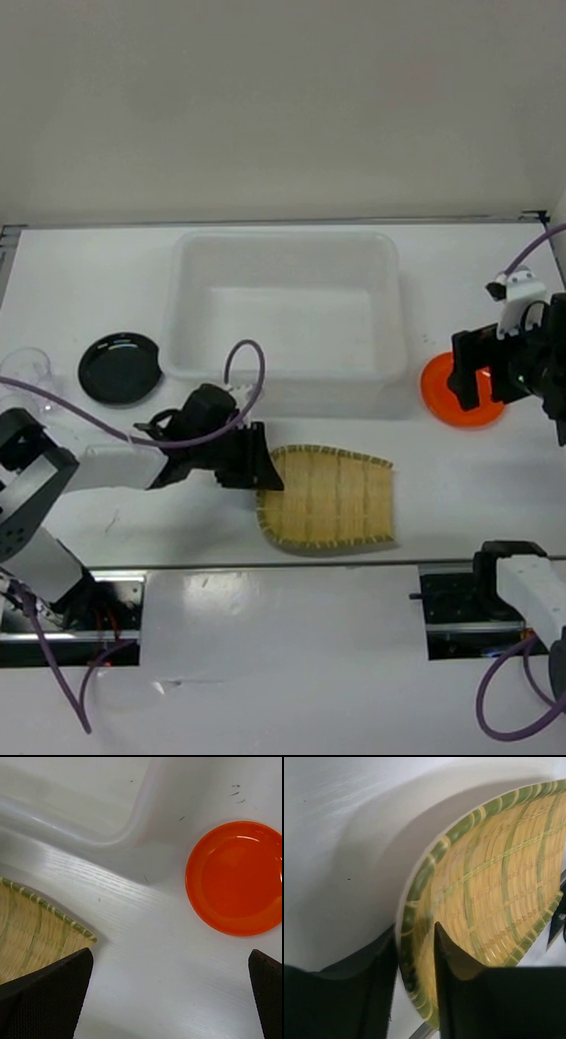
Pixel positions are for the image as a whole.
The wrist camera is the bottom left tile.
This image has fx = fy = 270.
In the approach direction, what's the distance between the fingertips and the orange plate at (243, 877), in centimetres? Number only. 20
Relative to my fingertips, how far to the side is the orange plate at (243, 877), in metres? 0.09 right
